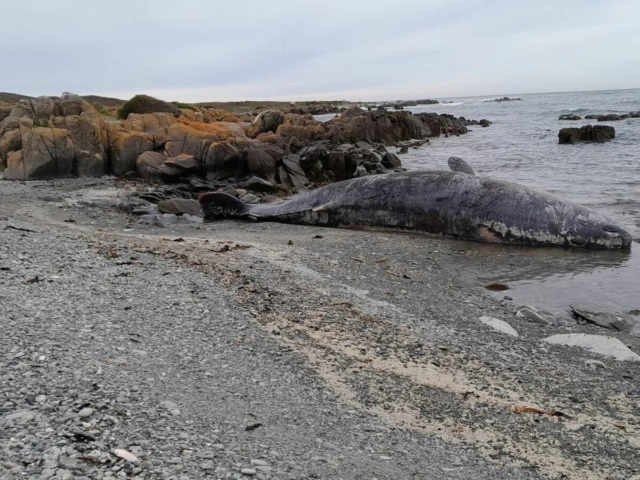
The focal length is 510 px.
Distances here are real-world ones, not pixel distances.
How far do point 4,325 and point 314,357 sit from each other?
2.41 metres

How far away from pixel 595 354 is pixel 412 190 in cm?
576

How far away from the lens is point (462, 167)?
11125 mm

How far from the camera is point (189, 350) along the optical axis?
162 inches

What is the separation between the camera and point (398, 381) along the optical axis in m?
4.02

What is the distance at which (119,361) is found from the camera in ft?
12.1

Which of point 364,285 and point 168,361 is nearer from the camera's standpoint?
point 168,361

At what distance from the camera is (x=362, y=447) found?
3084 mm

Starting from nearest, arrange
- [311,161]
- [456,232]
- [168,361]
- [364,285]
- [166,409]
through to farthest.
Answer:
[166,409]
[168,361]
[364,285]
[456,232]
[311,161]

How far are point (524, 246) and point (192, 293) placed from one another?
607cm

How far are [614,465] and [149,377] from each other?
300cm

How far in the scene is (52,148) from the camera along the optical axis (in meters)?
14.0

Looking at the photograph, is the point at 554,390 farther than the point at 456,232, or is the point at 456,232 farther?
the point at 456,232

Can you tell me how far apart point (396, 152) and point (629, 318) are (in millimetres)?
21948

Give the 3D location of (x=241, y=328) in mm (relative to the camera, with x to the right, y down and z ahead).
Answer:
(-718, 809, 4674)

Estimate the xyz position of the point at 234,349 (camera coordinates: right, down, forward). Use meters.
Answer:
(-0.71, 0.90, 4.24)

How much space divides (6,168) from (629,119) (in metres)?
48.2

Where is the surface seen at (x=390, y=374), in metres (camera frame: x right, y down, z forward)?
(0.57, 1.08, 4.13)

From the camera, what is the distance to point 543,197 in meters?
9.52

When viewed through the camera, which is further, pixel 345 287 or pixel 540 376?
pixel 345 287

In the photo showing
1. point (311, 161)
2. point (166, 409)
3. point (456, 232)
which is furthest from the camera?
point (311, 161)

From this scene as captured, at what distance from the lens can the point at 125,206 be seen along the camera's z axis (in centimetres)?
1077

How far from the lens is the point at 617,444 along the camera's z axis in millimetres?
3329
